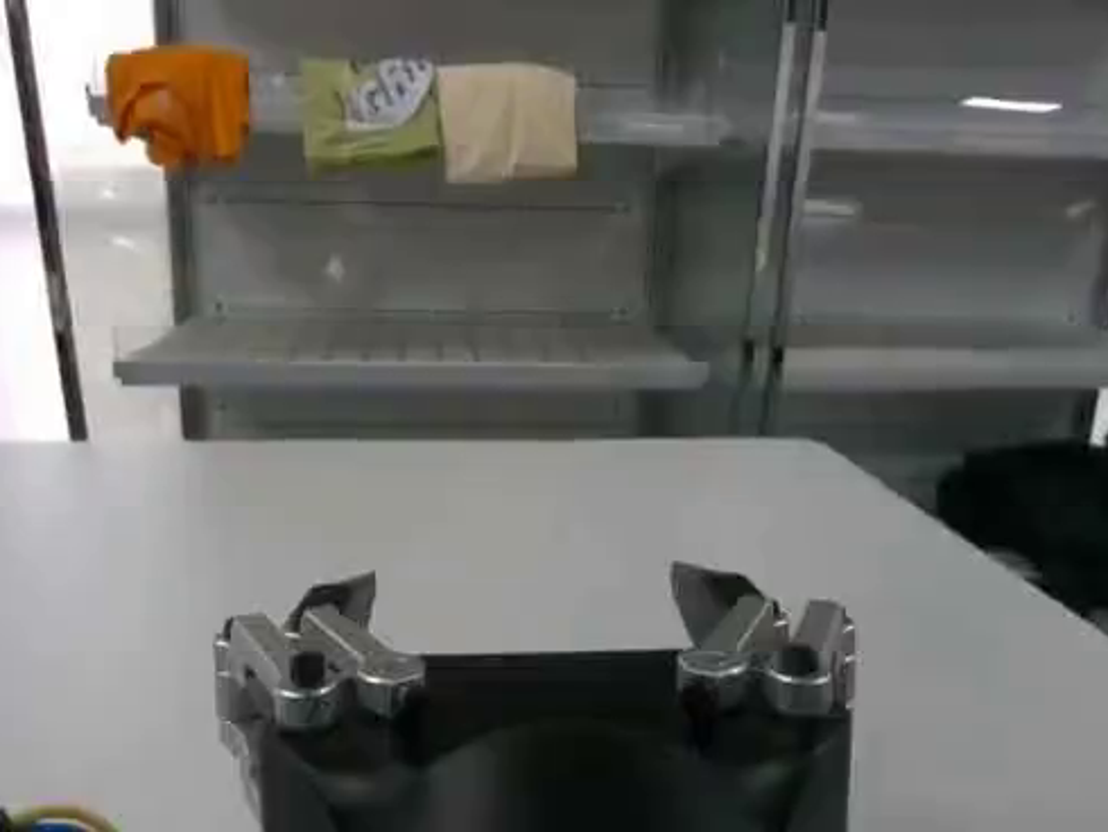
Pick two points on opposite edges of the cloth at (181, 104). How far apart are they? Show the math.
Actual span ~ 18.3 cm
Edges: (112, 109), (250, 101)
Apparent span = sqrt((250 - 112)**2 + (109 - 101)**2) = 138 px
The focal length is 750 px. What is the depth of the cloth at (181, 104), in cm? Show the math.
Distance = focal length * actual span / apparent span = 750 * 18.3 / 138 = 99.5 cm
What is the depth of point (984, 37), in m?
1.432
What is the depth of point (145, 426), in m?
1.364
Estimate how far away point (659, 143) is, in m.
1.099
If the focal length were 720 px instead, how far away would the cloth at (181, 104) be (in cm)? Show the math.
Distance = focal length * actual span / apparent span = 720 * 18.3 / 138 = 95.5 cm
